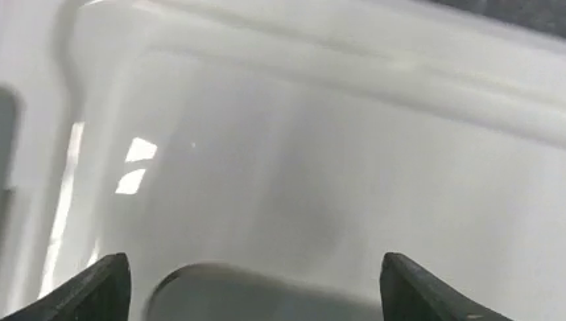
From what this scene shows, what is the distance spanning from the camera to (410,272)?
0.125m

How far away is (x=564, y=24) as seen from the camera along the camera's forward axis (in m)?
0.343

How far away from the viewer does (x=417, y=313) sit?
0.114m

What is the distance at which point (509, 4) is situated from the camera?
1.111ft

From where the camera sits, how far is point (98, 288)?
0.382 ft

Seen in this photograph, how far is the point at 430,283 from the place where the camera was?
4.61 inches

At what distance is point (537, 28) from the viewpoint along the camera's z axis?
0.341 metres
